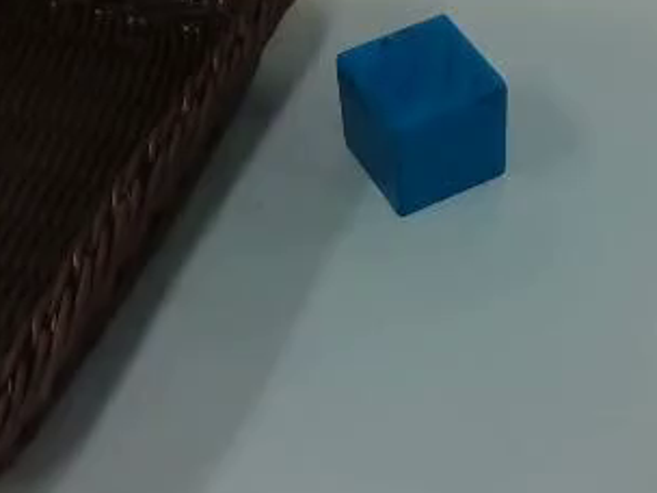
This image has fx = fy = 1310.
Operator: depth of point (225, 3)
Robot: 0.556 m
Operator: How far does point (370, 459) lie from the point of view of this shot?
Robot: 0.439 m
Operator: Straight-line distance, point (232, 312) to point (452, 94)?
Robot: 0.114 m
